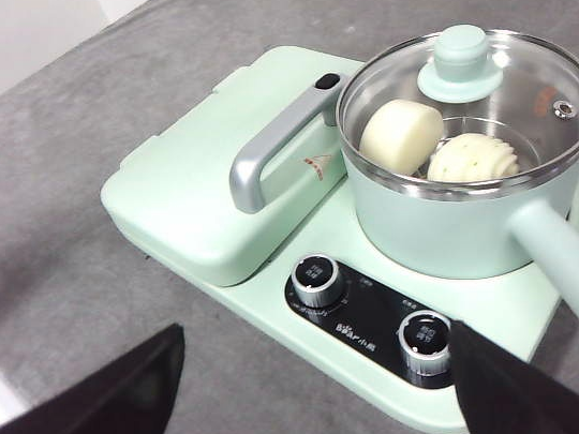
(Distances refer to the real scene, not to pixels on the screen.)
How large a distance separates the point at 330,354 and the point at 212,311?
0.470 ft

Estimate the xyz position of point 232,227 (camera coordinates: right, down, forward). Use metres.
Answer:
(-0.041, 0.008, 0.352)

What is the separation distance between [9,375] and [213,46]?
51.3cm

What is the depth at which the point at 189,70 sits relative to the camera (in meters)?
0.702

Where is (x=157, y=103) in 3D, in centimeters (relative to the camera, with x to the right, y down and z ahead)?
(-17.6, -15.2, 66.0)

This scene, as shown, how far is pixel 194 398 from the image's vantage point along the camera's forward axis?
1.209ft

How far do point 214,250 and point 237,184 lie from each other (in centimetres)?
4.9

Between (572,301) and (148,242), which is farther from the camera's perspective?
(148,242)

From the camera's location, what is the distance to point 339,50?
64.9cm

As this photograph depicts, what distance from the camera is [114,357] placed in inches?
16.17

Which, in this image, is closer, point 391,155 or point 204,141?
point 391,155

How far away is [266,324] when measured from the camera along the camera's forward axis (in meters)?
0.334

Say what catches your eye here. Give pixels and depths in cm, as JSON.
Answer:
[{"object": "small steamer", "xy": [466, 219], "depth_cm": 27.4}, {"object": "smooth bun", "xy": [401, 134], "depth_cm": 32.8}, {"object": "ribbed bun", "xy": [474, 160], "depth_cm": 30.5}]

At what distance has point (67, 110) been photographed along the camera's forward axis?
699mm

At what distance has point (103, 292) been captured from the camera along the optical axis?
461mm

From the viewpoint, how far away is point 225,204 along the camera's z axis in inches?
14.50

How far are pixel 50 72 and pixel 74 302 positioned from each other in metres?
0.488

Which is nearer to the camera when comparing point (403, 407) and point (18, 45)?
point (403, 407)
